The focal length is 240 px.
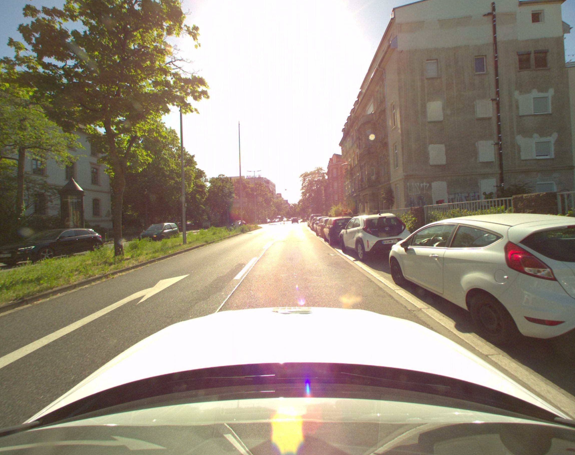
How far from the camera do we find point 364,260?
819 cm

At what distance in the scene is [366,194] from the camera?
28.7m

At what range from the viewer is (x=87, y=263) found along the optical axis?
26.6 ft

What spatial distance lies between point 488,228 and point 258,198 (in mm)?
75560

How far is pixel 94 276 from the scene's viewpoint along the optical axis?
20.8 ft

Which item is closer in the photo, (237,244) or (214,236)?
(237,244)

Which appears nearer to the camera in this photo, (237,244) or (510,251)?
(510,251)

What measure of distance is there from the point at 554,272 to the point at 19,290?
855 cm

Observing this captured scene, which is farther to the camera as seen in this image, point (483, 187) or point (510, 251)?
point (483, 187)

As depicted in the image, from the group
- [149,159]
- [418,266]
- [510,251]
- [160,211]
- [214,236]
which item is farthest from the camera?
[160,211]

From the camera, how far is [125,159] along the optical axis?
8.63m

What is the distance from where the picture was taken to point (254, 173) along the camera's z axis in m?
38.5

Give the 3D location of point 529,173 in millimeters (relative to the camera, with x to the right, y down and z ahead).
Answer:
(19846, -4396, 19685)

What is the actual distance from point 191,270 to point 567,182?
94.6 ft

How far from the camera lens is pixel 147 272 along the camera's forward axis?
719 centimetres

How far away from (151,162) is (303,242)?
29.9ft

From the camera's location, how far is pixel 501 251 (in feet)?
9.30

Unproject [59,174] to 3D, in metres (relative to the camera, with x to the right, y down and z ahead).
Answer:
(-26.06, -5.98, 27.55)

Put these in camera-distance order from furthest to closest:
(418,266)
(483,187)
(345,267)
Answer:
(483,187), (345,267), (418,266)

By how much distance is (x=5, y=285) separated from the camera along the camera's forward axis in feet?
17.0

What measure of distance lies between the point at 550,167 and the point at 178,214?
48.9m

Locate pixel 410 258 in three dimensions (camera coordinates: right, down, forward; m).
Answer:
(2.36, 0.58, 4.70)

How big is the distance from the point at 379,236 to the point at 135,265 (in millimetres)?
7876
